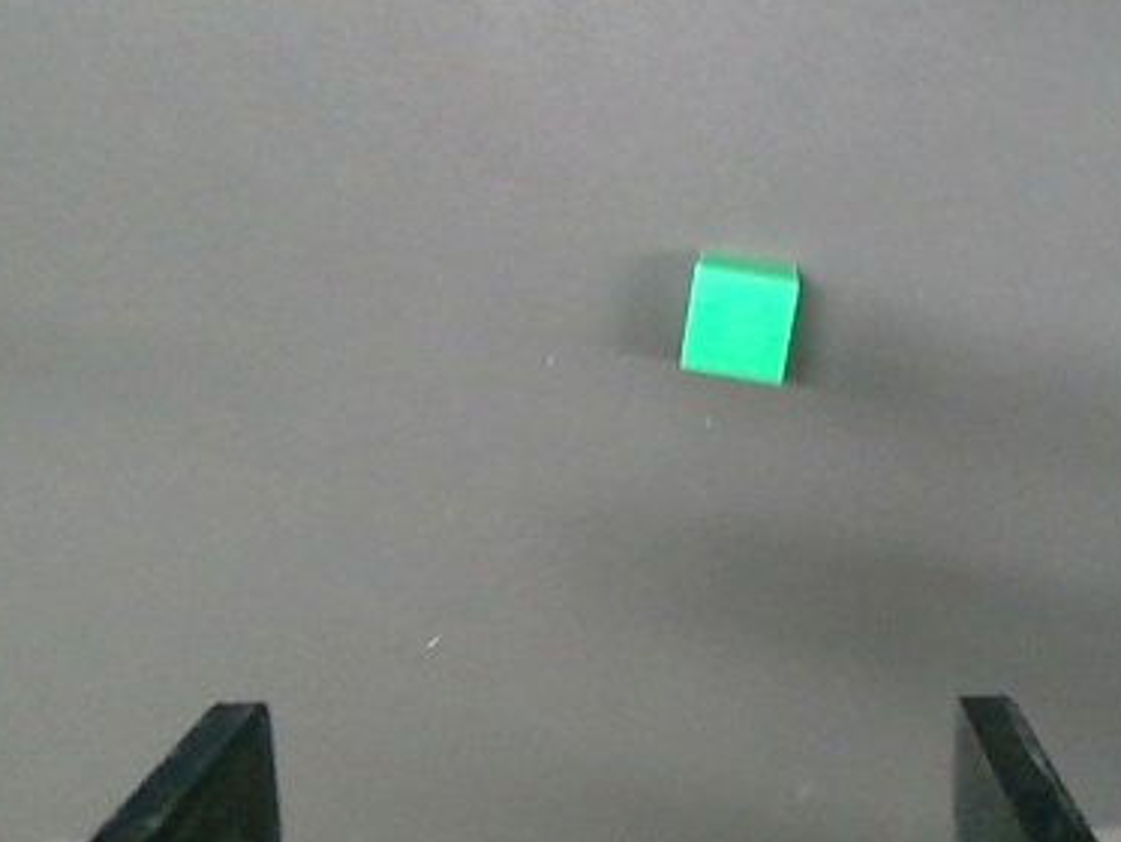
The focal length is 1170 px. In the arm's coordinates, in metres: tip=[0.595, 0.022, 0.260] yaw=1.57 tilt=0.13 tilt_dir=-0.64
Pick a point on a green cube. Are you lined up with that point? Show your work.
Green cube: at (737, 323)
Going straight down, the gripper lands at: (719, 364)
Error right in the image ≈ 0.008 m
Error up in the image ≈ 0.021 m
Image right, in the arm's axes = (cos(yaw), sin(yaw)) = (cos(1.57), sin(1.57)) = (0.001, 1.000)
Image up, in the arm's axes = (-sin(yaw), cos(yaw)) = (-1.000, 0.001)
Move = error right · image right + error up · image up = 0.008 · (0.001, 1.000) + 0.021 · (-1.000, 0.001) = (-0.021, 0.008) m
Goal = tip + move = (0.595, 0.022) + (-0.021, 0.008) = (0.574, 0.030) m
Distance to move = √((-0.021)² + 0.008²) = 0.022 m
Lined up (within 0.02 m)? 0.022 ≥ 0.02, so no
